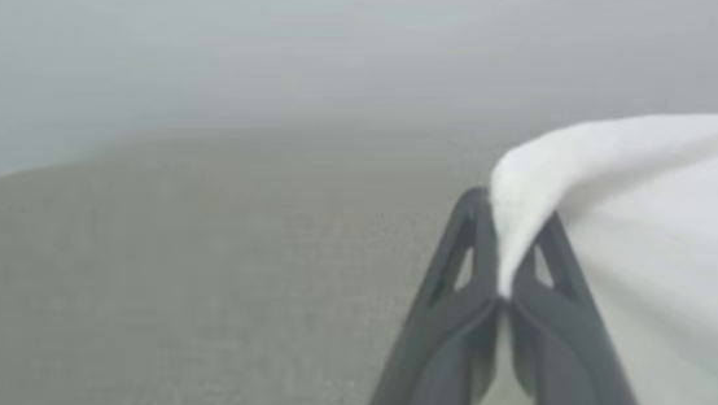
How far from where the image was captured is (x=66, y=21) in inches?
23.19

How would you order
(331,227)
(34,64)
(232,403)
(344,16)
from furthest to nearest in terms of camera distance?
1. (34,64)
2. (344,16)
3. (331,227)
4. (232,403)

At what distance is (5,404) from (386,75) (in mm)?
334

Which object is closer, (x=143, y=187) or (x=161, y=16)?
(x=143, y=187)

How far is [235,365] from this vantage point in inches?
13.60

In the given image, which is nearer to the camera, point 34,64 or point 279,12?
point 279,12

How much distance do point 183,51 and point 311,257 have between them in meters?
0.272

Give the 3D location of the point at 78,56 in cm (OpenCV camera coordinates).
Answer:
(-23.6, -12.7, 61.3)

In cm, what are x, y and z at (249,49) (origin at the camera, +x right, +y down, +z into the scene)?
(-8.9, -12.7, 56.0)

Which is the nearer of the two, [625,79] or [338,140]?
[625,79]

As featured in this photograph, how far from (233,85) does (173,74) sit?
0.174ft

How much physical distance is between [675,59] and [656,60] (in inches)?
0.61

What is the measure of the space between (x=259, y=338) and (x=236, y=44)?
29.1 cm

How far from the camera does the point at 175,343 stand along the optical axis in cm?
36.1

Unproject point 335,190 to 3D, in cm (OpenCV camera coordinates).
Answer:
(-1.5, -0.9, 44.1)

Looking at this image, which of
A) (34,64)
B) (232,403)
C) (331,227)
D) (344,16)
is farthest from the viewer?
(34,64)

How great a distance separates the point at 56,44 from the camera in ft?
2.004

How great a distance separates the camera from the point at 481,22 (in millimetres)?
483

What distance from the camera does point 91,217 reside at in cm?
44.7

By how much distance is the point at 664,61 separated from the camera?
18.16 inches

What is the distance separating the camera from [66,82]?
639mm

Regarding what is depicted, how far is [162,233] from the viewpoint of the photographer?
0.426 m

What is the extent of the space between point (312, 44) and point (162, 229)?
7.82 inches
